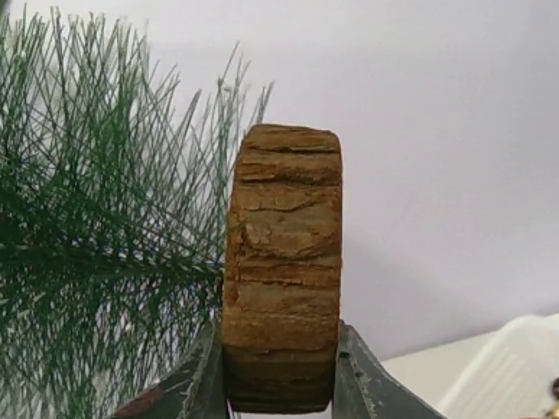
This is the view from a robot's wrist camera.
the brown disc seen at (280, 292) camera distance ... 12.3 cm
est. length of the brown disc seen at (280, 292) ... 6.9 cm
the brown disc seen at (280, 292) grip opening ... 2.5 cm
